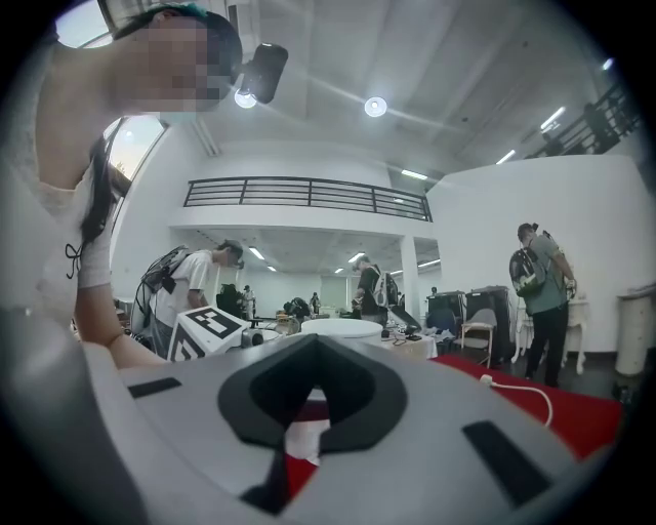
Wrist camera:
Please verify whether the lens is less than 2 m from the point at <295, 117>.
No.
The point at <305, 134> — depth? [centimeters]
308.9 cm.
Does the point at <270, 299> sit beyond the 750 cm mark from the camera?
No.
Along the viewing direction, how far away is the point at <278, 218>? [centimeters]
277.9 cm.
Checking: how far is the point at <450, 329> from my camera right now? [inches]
64.2 in.
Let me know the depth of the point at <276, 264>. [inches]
198.5 in.
